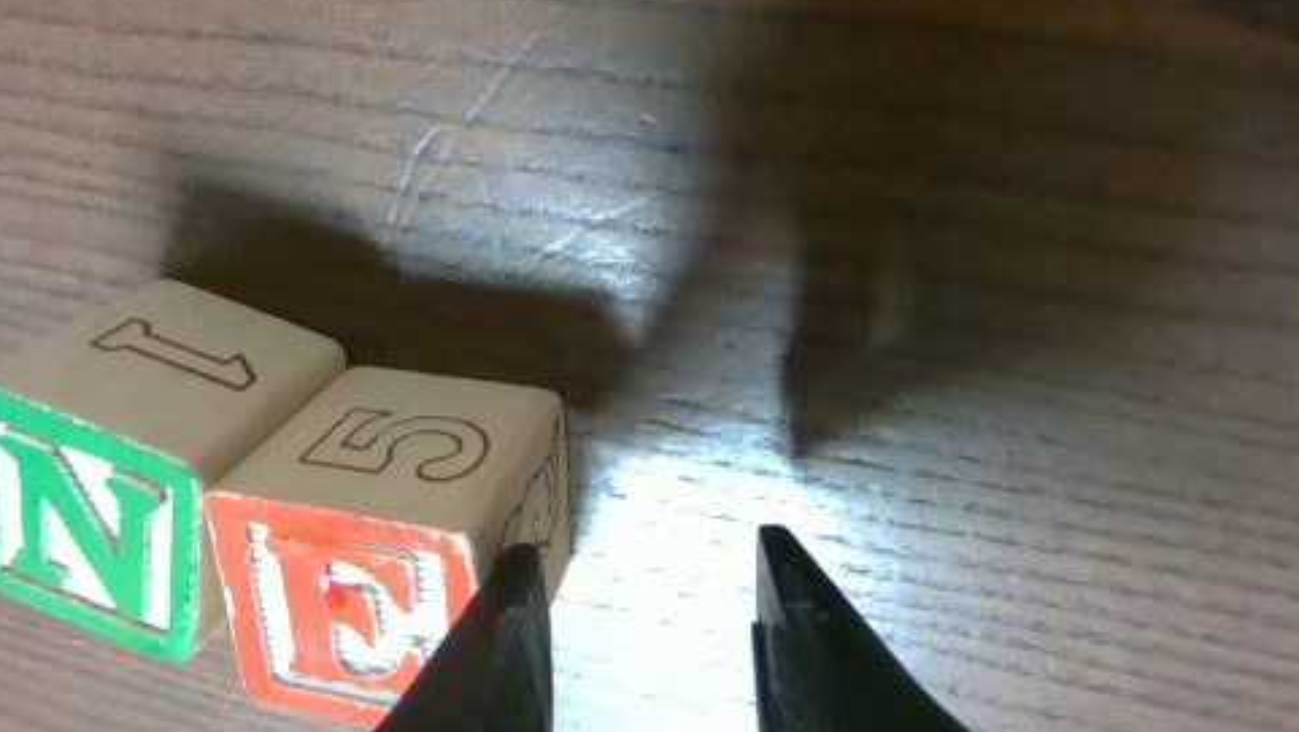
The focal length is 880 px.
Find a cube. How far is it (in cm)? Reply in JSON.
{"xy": [109, 420], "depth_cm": 9.2}
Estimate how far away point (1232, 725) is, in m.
0.107
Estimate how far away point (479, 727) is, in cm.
6.1
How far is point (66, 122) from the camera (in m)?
0.114
